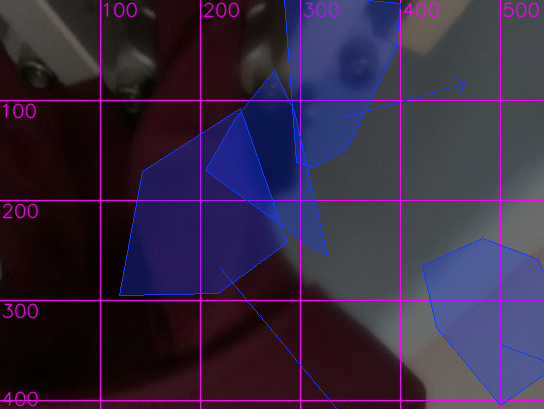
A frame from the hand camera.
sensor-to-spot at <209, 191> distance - 10.6 centimetres
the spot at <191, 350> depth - 10.4 centimetres
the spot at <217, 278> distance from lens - 10.5 centimetres
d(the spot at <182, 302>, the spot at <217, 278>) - 0.9 centimetres
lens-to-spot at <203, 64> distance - 10.3 centimetres
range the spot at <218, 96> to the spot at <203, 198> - 1.9 centimetres
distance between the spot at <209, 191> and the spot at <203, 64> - 2.3 centimetres
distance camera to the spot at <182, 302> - 10.3 centimetres
